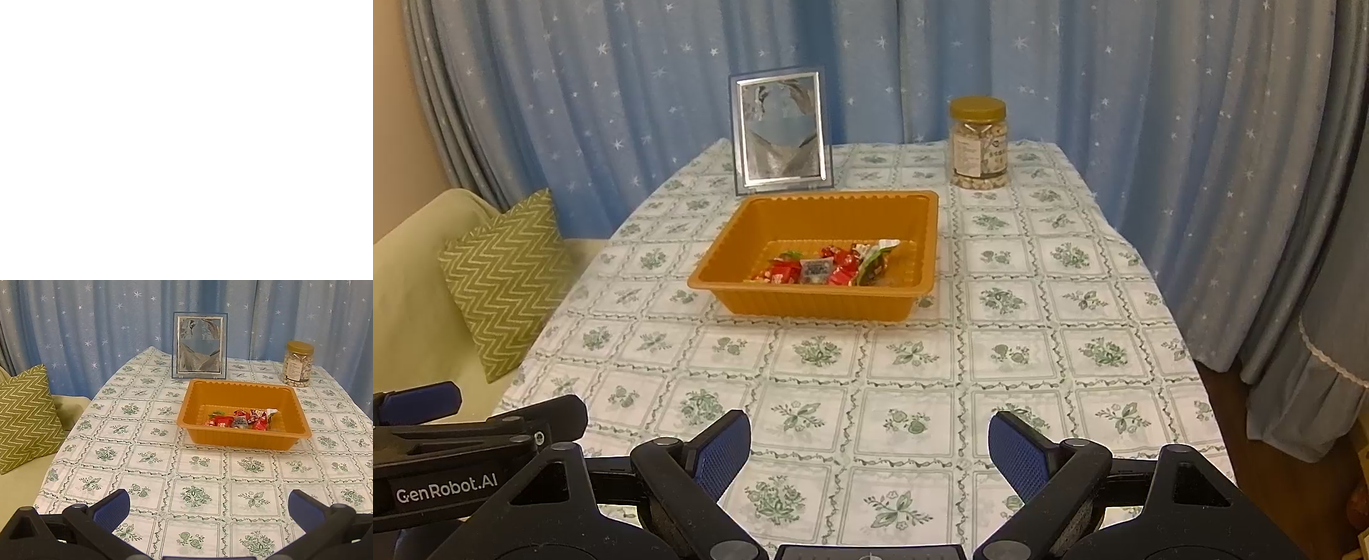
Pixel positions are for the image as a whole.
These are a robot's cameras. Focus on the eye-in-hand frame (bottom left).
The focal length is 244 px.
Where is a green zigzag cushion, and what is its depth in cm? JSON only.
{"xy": [21, 417], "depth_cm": 81.0}
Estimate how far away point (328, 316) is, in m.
0.849
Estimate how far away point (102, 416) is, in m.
0.594
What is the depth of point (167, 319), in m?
0.938
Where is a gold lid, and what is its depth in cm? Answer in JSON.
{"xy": [300, 347], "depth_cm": 72.0}
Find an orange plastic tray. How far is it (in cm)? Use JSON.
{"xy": [209, 435], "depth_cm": 49.6}
